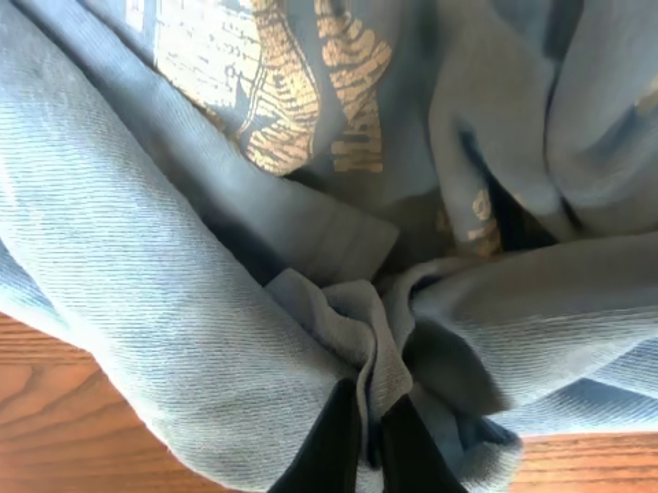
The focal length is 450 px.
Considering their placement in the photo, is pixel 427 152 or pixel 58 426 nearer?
pixel 427 152

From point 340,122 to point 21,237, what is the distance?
0.08 meters

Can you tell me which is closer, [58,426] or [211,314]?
[211,314]

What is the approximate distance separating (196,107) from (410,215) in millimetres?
56

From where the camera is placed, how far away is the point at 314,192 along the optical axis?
10.9 cm

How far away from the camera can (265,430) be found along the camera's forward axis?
0.11 metres

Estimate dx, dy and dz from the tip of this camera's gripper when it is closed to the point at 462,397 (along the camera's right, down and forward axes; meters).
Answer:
(0.024, 0.003, 0.012)

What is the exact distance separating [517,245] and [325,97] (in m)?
0.05

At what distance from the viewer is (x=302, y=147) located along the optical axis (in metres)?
0.10

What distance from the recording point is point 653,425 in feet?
0.32

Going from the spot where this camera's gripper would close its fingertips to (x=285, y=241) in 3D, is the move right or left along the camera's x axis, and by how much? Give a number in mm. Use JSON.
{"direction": "left", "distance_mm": 19}

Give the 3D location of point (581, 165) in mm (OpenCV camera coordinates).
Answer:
(50, -16, 83)

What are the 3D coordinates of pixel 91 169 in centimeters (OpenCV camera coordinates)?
(-5.1, -1.7, 10.0)

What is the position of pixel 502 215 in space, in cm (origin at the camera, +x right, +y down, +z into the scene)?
(3.9, -0.7, 9.6)

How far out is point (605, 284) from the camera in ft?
0.27

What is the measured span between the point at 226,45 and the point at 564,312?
89 mm

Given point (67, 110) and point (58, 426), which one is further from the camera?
point (58, 426)

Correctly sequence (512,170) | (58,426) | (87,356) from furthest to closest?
(58,426), (87,356), (512,170)

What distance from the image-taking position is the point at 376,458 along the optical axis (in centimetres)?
8.4

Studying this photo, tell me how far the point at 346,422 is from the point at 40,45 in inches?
3.98

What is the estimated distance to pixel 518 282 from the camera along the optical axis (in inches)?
3.62

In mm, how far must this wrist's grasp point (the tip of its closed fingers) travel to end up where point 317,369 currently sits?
16

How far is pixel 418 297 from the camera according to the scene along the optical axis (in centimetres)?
10.5

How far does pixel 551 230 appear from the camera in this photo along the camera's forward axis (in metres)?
0.09

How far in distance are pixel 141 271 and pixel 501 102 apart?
0.09 m

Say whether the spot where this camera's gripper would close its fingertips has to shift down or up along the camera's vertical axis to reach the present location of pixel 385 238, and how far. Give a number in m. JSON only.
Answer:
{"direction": "up", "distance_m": 0.036}

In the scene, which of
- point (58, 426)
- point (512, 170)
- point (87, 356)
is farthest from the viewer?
point (58, 426)
